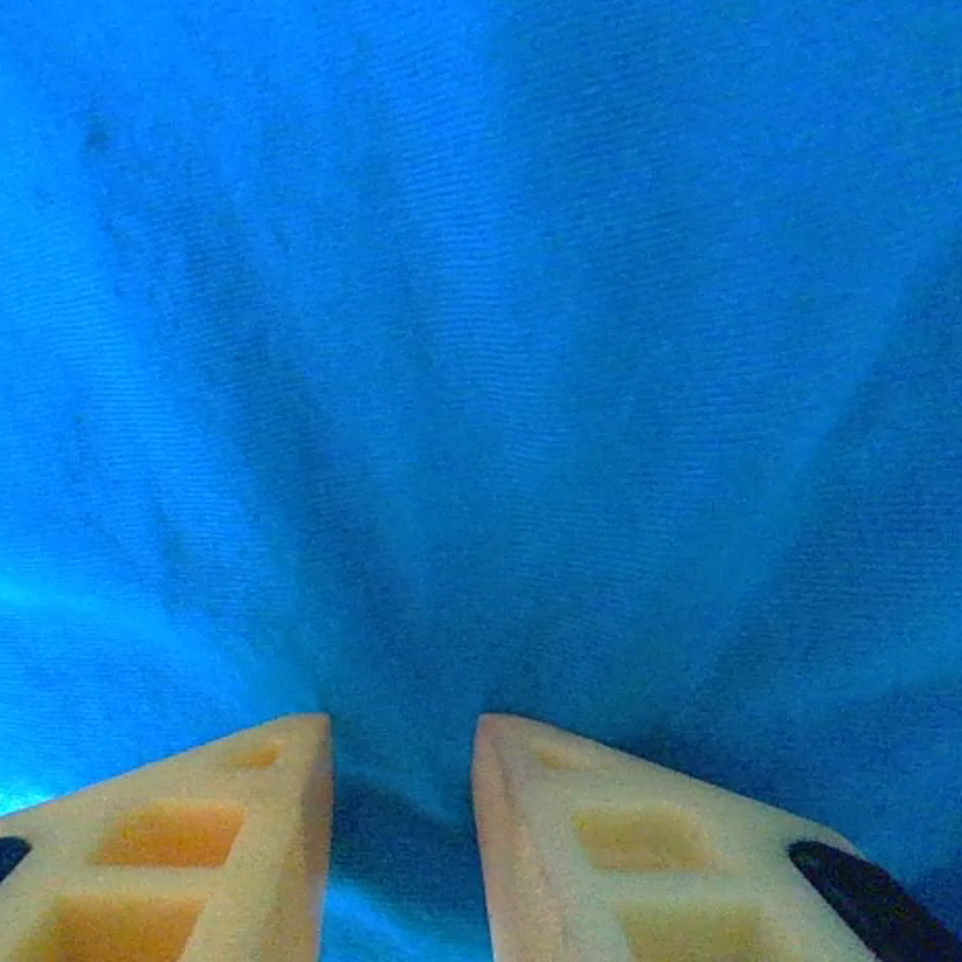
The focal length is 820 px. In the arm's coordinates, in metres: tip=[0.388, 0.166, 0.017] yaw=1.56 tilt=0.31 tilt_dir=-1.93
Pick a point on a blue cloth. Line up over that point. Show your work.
Blue cloth: pixel (407, 348)
Spot straight below the gripper: (411, 754)
Error right in the picture ≈ 0.000 m
Error up in the picture ≈ 0.048 m
Picture right, in the arm's axes = (cos(yaw), sin(yaw)) = (cos(1.56), sin(1.56)) = (0.011, 1.000)
Picture up, in the arm's axes = (-sin(yaw), cos(yaw)) = (-1.000, 0.011)
Move = error right × picture right + error up × picture up = 0.000 × (0.011, 1.000) + 0.048 × (-1.000, 0.011) = (-0.048, 0.001) m
New position = tip + move = (0.388, 0.166) + (-0.048, 0.001) = (0.340, 0.167) m
Length of the move = √((-0.048)² + 0.001²) = 0.048 m
Lined up before moving (within 0.02 m)? 0.048 ≥ 0.02, so no
